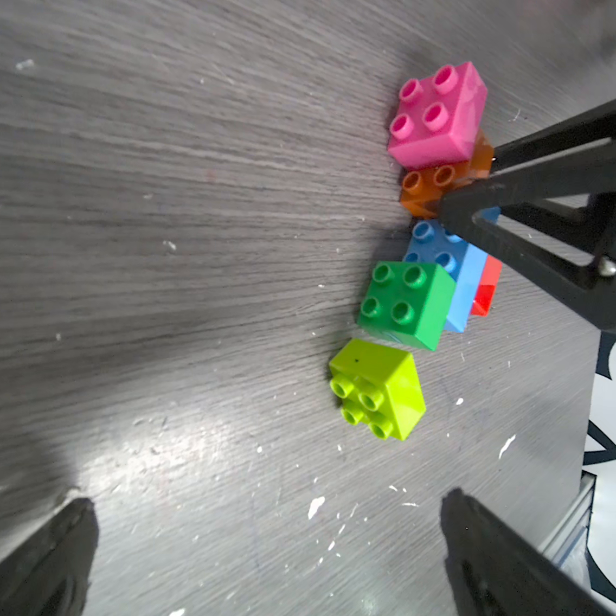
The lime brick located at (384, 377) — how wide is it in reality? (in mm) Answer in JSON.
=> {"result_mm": 41}
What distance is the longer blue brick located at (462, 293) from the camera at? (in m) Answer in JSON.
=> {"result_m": 0.166}
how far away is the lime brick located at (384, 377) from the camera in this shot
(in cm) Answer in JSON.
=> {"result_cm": 14.3}
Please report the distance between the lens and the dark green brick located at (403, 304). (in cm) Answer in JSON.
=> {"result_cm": 15.3}
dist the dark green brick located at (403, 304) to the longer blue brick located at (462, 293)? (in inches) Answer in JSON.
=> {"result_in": 1.4}
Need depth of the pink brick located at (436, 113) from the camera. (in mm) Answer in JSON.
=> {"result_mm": 152}
